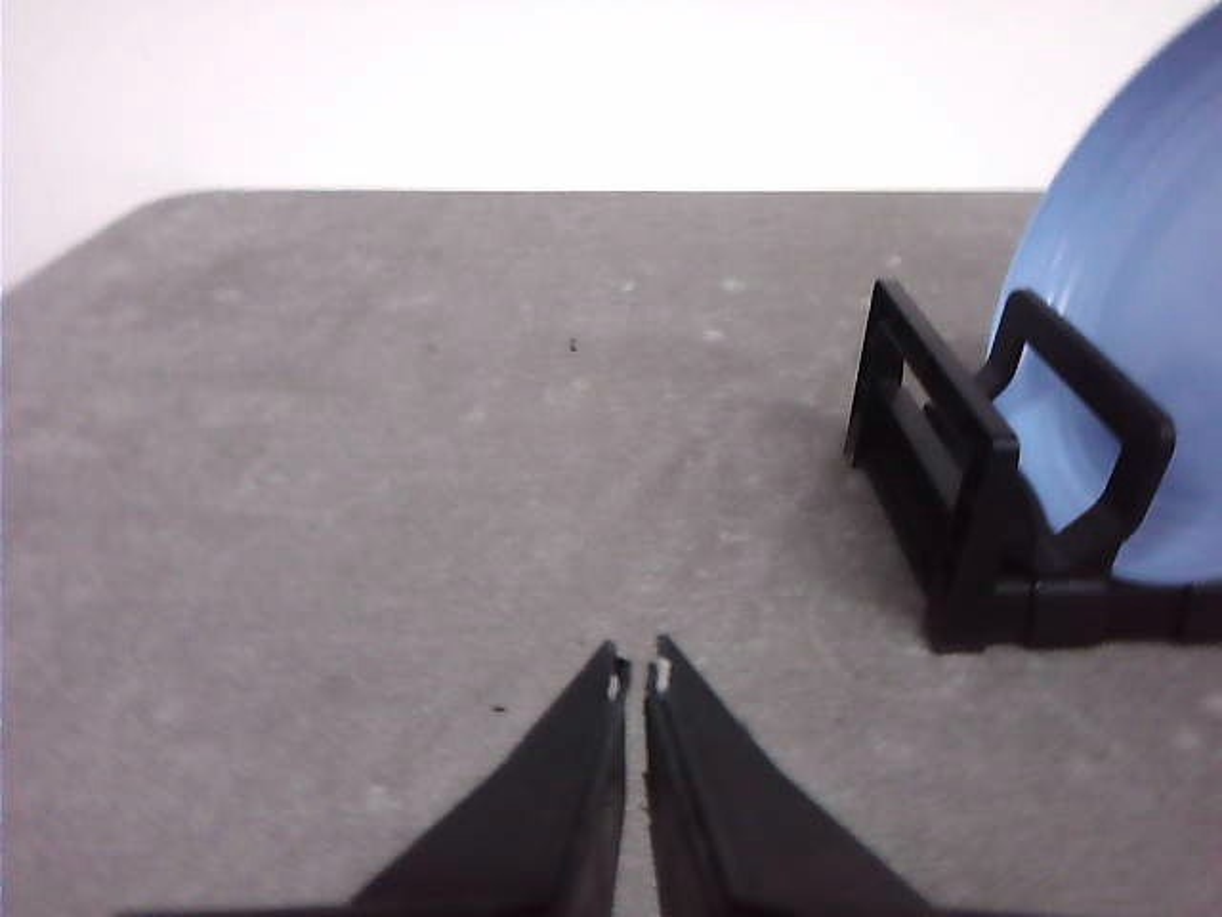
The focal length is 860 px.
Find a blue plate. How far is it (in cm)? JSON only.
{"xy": [1121, 243], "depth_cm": 34.4}
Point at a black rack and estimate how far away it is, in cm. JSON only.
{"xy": [1003, 577], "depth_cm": 27.9}
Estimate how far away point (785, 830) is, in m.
0.077
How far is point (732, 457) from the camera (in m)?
0.378
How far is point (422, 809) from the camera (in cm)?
23.4
